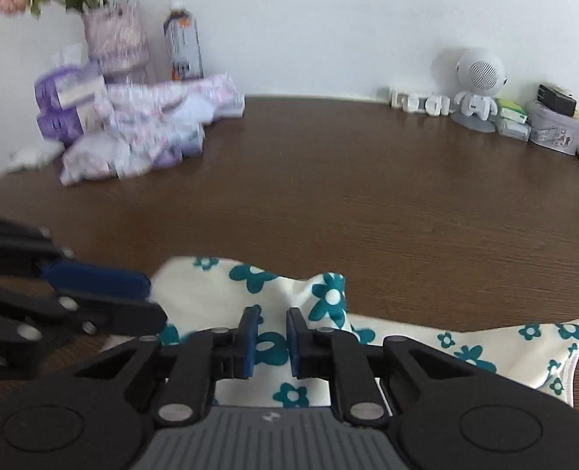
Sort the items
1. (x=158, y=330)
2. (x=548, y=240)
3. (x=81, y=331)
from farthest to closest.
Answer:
(x=548, y=240), (x=158, y=330), (x=81, y=331)

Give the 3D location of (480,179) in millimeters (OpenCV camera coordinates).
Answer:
(225, -65, 333)

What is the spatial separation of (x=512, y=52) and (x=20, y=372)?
68.5 cm

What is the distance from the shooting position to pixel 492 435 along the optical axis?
42mm

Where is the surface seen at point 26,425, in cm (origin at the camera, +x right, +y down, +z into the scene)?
(-4.7, 3.4, 3.7)

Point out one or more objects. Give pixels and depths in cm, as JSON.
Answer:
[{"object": "dark brown wood-grain table", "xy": [361, 203], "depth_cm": 30.2}]

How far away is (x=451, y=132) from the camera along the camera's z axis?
1.432 ft

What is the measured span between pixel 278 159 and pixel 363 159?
100 mm

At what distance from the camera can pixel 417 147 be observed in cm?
39.3

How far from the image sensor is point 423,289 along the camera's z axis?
0.220m

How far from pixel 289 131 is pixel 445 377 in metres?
0.414

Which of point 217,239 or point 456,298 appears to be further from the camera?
point 217,239

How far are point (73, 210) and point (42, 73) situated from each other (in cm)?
77.8

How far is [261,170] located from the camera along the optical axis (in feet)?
1.177

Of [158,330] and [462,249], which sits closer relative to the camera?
[158,330]

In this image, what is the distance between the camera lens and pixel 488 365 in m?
0.146

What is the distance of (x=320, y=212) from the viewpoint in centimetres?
29.3

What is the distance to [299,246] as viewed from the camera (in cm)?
26.1
